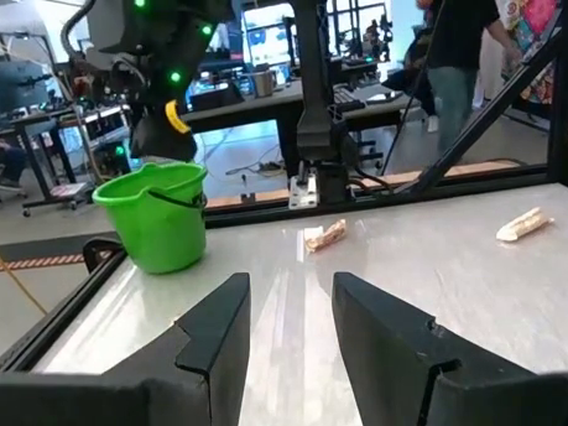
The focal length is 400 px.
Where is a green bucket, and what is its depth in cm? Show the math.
Pixel: (151, 198)
Edge pixels: (110, 218), (202, 218)
Size in the image = 202 - 110 = 92 px
Real size ≈ 12.5 cm
Depth = focal length · real size / size in the image = 400 · 12.5 / 92 = 54.3 cm
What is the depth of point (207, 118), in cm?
127.3
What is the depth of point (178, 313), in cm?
49.2
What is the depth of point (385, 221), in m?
0.627
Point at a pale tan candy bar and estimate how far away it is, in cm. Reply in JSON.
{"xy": [333, 234], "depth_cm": 59.3}
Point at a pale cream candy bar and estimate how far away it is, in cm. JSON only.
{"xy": [533, 221], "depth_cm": 50.7}
